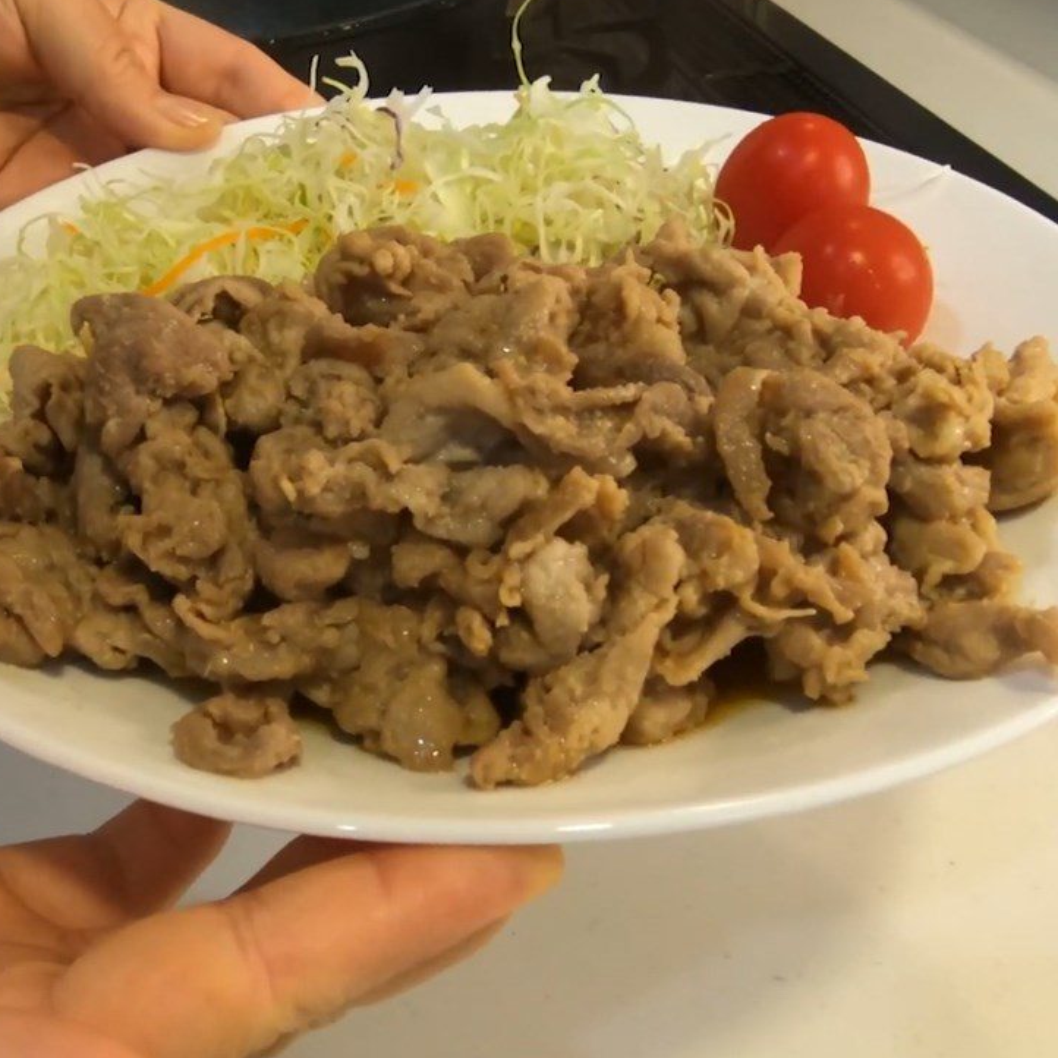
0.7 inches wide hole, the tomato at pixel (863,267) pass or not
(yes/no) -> no
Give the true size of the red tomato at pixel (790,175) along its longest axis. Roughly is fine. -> 1 inch
